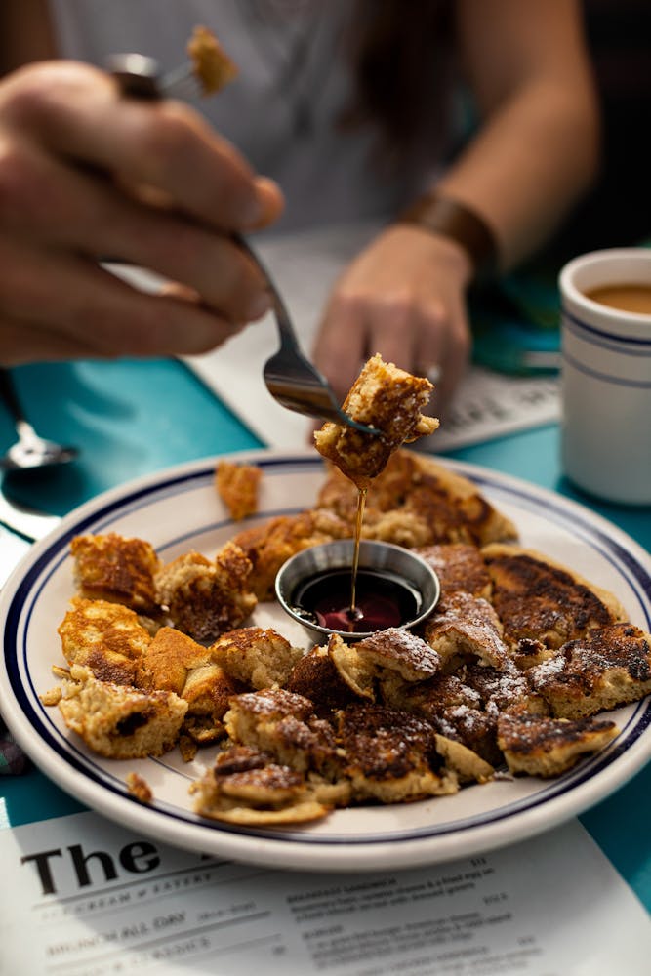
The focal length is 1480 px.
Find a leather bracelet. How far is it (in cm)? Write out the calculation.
Pixel: (457, 228)
Opposite edges: (416, 200), (497, 259)
Span in pixels = sqrt((497 - 416)**2 + (259 - 200)**2) = 100 px
Real span ~ 5.9 cm
Distance = focal length * real span / span in pixels = 1480 * 5.9 / 100 = 87.3 cm
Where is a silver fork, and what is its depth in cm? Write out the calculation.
Pixel: (289, 355)
Opposite edges: (137, 54), (371, 434)
Span in pixels = sqrt((371 - 137)**2 + (434 - 54)**2) = 446 px
Real span ~ 18.4 cm
Distance = focal length * real span / span in pixels = 1480 * 18.4 / 446 = 61.1 cm
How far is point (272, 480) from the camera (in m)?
0.71
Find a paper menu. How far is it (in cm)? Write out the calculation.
Pixel: (305, 305)
Opposite edges: (187, 358), (553, 420)
Span in pixels = sqrt((553 - 187)**2 + (420 - 358)**2) = 371 px
Real span ~ 20.7 cm
Distance = focal length * real span / span in pixels = 1480 * 20.7 / 371 = 82.6 cm
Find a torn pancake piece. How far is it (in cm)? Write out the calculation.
Pixel: (255, 791)
Opposite edges: (193, 783), (331, 807)
Span in pixels = sqrt((331 - 193)**2 + (807 - 783)**2) = 140 px
Real span ~ 5.0 cm
Distance = focal length * real span / span in pixels = 1480 * 5.0 / 140 = 52.9 cm
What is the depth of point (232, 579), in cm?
62.7
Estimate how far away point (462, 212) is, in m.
0.87
